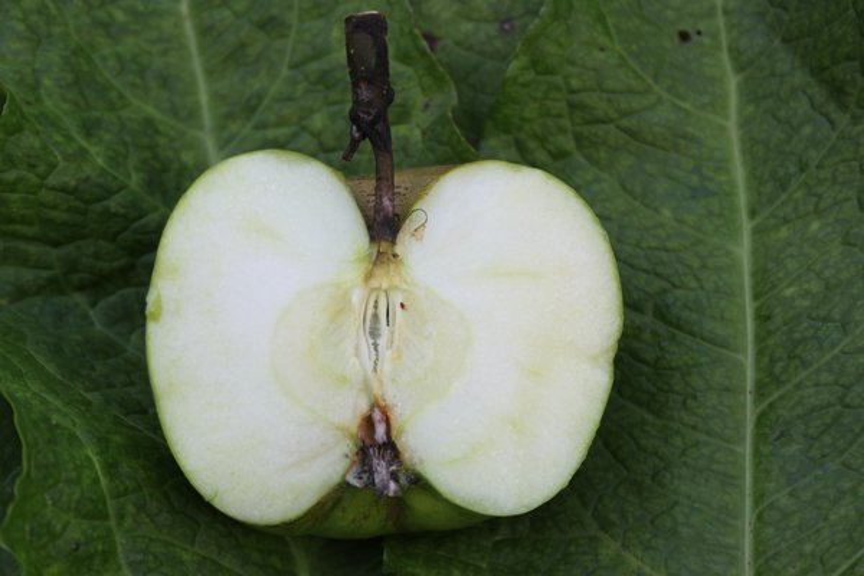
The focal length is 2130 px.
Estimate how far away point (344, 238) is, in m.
0.34
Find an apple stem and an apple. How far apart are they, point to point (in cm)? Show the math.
Apple stem: pixel (372, 113), depth: about 33.3 cm
Apple: pixel (380, 344), depth: about 34.4 cm
Difference in the image plane: about 3.7 cm
Depth difference = 34.4 - 33.3 = 1.1 cm
Distance = sqrt(difference in the image plane^2 + depth difference^2) = sqrt(3.7^2 + 1.1^2) = 3.9 cm
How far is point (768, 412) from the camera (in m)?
0.36
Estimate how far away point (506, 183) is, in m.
0.34
